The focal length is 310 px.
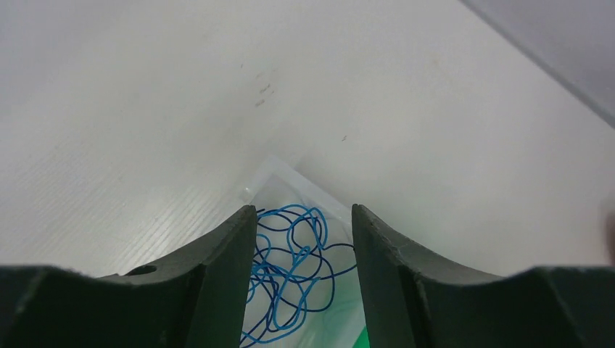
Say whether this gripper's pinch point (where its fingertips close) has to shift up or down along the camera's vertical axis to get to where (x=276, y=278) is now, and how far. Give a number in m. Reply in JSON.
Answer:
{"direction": "down", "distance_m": 0.072}

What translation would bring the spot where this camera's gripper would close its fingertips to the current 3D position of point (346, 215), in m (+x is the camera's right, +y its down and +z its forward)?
(0.030, 0.011, 0.069)

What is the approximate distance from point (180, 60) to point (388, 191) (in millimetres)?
239

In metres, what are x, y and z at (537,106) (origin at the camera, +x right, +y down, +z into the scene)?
(0.262, -0.078, 0.351)

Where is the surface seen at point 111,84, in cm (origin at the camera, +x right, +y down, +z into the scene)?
(-18.0, -8.4, 28.7)

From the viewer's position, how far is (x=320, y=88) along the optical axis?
31.7cm

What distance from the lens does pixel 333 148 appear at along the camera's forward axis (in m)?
0.307

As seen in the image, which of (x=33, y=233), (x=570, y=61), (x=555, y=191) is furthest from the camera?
(x=570, y=61)

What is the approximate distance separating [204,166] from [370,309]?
0.727ft

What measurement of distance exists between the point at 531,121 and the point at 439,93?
111mm

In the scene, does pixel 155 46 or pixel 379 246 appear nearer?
pixel 379 246

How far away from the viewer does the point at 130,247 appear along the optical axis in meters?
0.265

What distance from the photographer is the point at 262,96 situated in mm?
307

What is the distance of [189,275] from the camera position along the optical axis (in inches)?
2.67

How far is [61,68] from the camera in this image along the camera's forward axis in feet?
0.930

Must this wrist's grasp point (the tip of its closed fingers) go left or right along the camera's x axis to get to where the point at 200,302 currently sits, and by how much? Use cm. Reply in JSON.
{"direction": "left", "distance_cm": 2.2}

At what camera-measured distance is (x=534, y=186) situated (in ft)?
1.087

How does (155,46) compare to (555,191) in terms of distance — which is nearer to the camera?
(155,46)

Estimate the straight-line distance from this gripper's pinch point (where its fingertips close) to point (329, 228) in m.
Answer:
0.140

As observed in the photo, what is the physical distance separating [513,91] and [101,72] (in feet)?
1.403

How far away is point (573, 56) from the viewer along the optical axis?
35.4cm

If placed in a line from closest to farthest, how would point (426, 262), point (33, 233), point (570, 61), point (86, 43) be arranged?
point (426, 262), point (33, 233), point (86, 43), point (570, 61)

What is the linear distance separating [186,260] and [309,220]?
0.204 meters

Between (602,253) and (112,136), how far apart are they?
502 millimetres

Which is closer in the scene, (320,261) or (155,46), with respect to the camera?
(320,261)

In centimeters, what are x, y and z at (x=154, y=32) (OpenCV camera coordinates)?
(-14.8, -13.8, 30.3)

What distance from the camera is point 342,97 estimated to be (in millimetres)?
319
